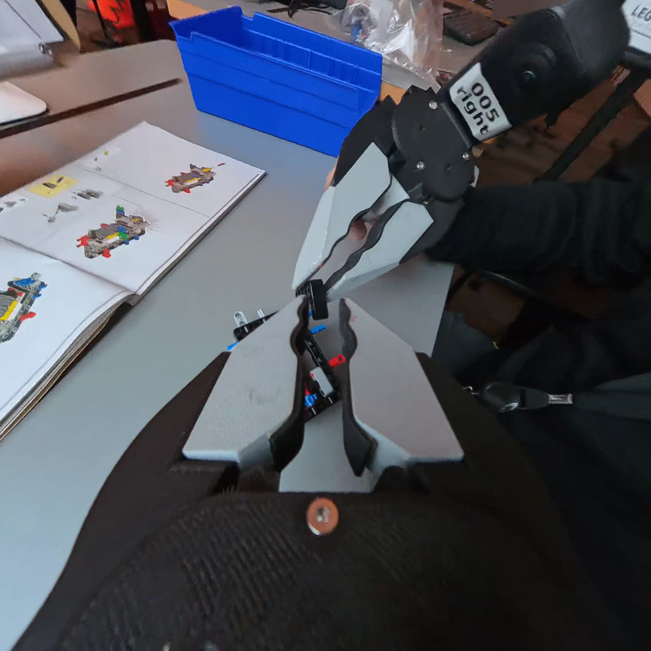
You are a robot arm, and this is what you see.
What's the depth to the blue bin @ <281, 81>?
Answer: Somewhere near 40 cm.
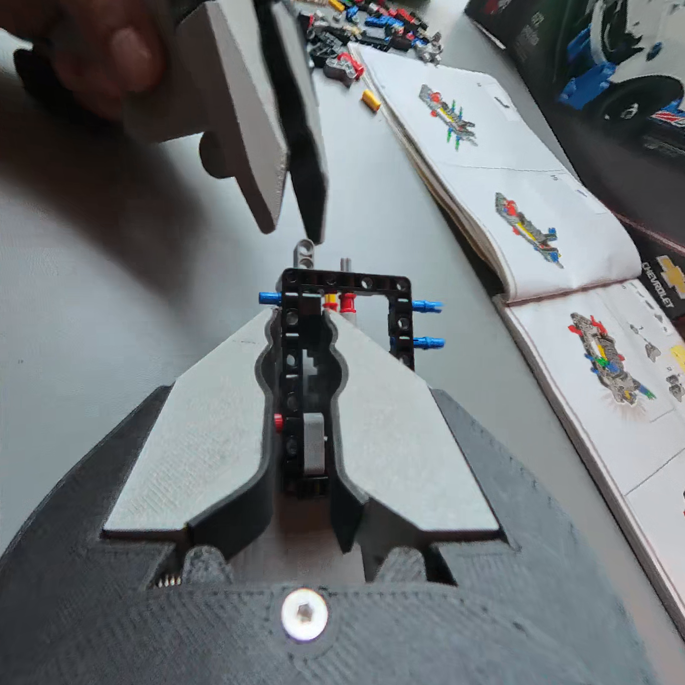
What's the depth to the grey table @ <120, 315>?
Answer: Somewhere near 16 cm.
